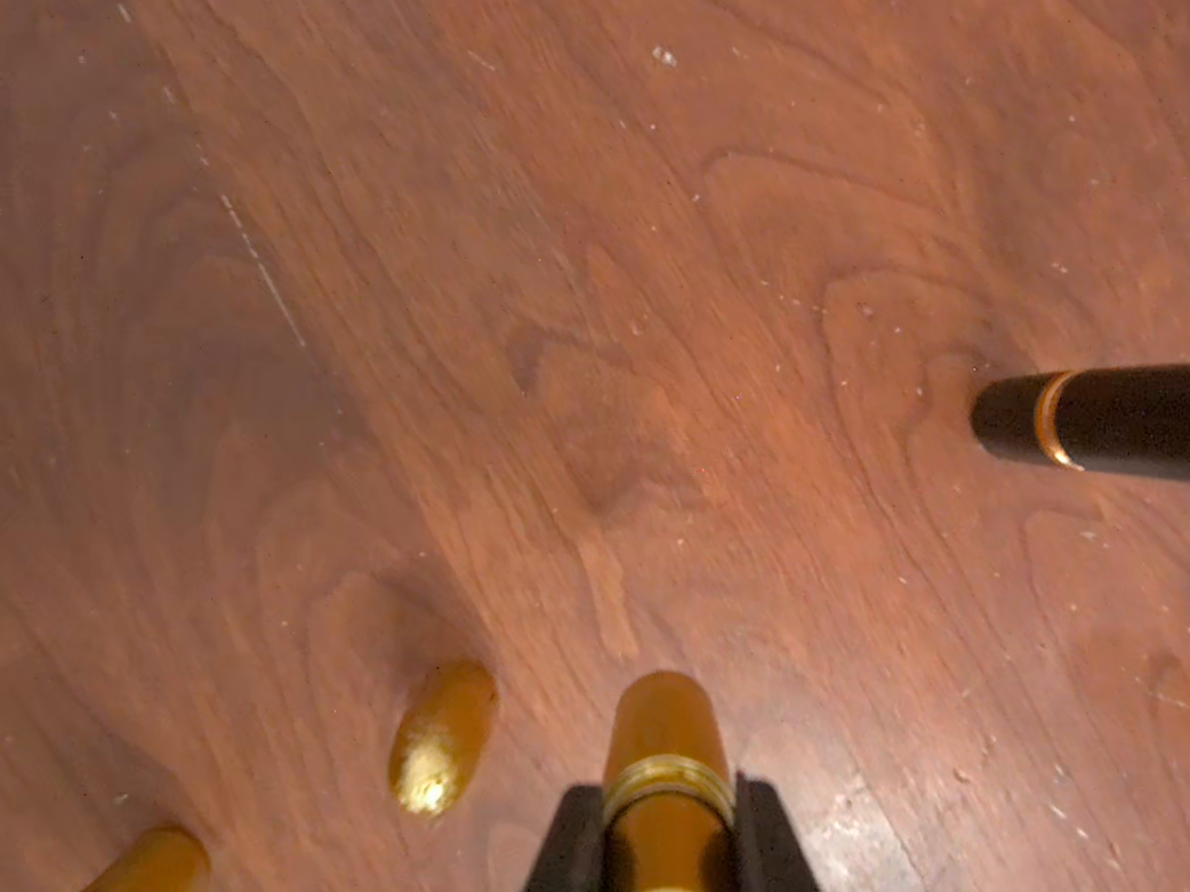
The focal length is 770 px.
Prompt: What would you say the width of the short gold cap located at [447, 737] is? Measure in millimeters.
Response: 16 mm

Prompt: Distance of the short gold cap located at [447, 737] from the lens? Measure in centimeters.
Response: 14.6 cm

